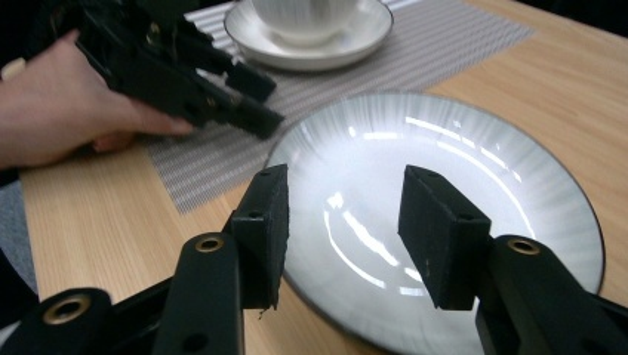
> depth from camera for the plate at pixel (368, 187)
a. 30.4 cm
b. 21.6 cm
b
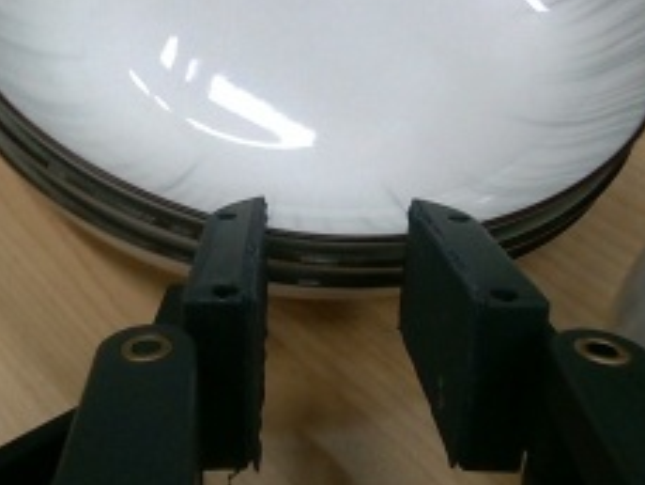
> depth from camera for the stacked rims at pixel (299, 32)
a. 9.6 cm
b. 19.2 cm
b
